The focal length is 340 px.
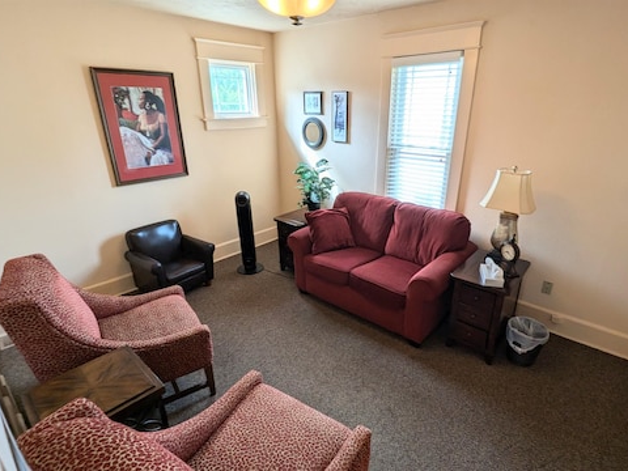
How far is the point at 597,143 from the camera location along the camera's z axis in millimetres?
2132

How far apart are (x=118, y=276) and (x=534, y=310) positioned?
12.3 feet

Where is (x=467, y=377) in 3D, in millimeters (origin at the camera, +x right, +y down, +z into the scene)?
(1049, 965, 2231)

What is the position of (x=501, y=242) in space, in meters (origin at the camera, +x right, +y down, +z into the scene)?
(1.37, 0.05, 2.37)

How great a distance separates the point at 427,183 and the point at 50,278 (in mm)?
2807

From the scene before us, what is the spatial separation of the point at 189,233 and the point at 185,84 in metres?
1.52

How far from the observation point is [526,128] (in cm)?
240

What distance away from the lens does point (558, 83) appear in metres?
2.20

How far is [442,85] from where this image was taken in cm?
277

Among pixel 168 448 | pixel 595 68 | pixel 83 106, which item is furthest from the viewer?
pixel 83 106

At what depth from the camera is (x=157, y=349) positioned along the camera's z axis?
1.88 meters

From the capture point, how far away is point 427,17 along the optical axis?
2.72 meters

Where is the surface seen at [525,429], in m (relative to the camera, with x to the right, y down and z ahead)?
(1.20, 1.10, 1.84)

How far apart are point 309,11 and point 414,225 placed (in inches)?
71.5

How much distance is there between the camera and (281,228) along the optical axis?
3614mm

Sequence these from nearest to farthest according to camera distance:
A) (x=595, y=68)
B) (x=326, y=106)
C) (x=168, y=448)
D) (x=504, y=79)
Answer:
(x=168, y=448) → (x=595, y=68) → (x=504, y=79) → (x=326, y=106)

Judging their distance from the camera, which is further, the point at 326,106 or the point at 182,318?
the point at 326,106

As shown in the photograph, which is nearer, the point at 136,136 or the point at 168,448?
the point at 168,448

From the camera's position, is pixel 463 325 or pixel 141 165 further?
pixel 141 165

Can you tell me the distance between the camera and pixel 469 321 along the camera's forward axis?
2.36 metres

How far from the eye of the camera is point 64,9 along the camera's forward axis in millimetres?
2658

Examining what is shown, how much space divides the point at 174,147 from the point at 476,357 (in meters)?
3.29

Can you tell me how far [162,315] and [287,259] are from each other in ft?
5.32
